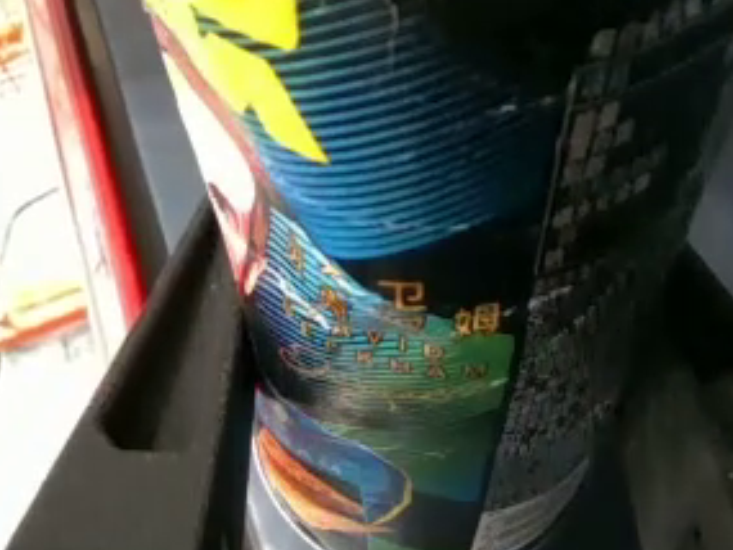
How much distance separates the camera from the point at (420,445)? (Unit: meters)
Somewhere near 0.094 m.

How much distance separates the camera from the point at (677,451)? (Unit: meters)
Somewhere near 0.094 m.

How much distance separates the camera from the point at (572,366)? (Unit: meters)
Somewhere near 0.086 m.

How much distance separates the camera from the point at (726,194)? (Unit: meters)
Somewhere near 0.217 m.

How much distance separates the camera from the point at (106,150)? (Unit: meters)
Somewhere near 0.240 m.

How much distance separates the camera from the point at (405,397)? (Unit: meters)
Somewhere near 0.086 m.

